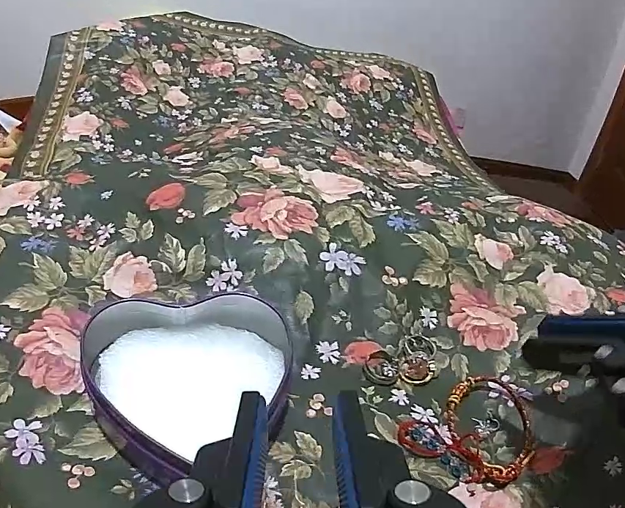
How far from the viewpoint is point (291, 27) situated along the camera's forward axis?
4.737ft

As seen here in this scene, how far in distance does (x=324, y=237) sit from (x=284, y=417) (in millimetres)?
126

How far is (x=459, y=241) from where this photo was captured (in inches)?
12.75

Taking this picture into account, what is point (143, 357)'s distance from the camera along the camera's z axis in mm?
198

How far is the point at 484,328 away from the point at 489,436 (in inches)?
3.21

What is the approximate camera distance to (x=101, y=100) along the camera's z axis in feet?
1.78

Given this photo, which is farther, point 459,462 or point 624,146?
point 624,146

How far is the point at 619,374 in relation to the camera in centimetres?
14.4

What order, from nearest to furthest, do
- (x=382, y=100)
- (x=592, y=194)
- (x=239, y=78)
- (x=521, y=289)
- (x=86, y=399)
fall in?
(x=86, y=399)
(x=521, y=289)
(x=239, y=78)
(x=382, y=100)
(x=592, y=194)

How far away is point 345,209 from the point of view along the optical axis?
1.076 feet

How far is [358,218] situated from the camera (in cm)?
32.2

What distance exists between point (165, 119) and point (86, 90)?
0.13m

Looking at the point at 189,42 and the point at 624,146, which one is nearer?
the point at 189,42

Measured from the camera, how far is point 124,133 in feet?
1.75

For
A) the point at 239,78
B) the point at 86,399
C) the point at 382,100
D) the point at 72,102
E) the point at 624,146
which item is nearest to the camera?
the point at 86,399

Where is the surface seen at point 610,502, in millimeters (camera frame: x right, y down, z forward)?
(153, 121, 164)

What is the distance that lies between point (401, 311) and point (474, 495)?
12.3 centimetres

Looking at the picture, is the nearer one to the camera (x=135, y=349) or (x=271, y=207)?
(x=135, y=349)

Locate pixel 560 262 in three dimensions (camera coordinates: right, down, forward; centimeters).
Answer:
(18.9, 0.3, 30.8)

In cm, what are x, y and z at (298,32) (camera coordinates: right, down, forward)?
(-4.5, -78.7, 146.2)

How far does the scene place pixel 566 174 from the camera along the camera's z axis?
7.164 feet

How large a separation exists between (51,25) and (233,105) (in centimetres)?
108.0

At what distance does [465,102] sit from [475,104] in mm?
55
